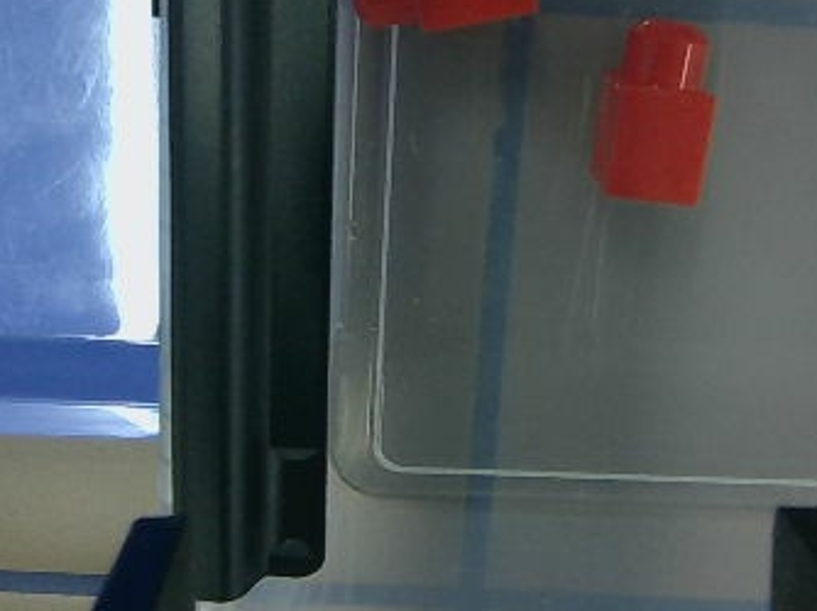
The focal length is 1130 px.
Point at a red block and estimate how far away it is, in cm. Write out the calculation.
Location: (659, 111)
Opposite edges: (643, 198), (671, 22)
Apparent size = √((671 - 643)² + (198 - 22)²) = 178 px
Physical size ≈ 5.5 cm
Depth = focal length × physical size / apparent size = 1130 × 5.5 / 178 = 34.9 cm
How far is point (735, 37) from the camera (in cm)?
38.0
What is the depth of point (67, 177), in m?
0.390
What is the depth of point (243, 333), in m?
0.223
